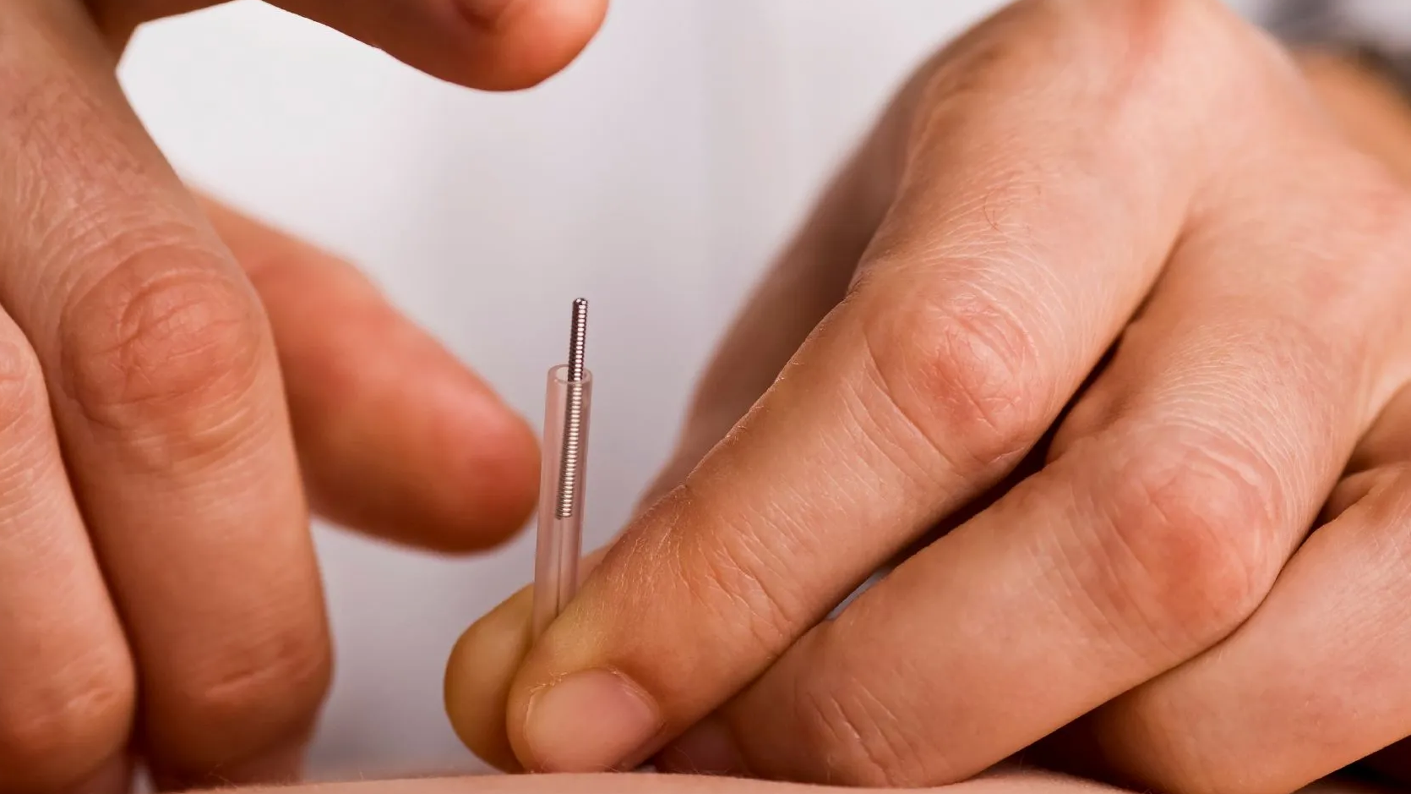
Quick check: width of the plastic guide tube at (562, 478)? Looks like 0.5 centimeters.
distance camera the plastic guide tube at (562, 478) 26.0 centimeters, roughly.
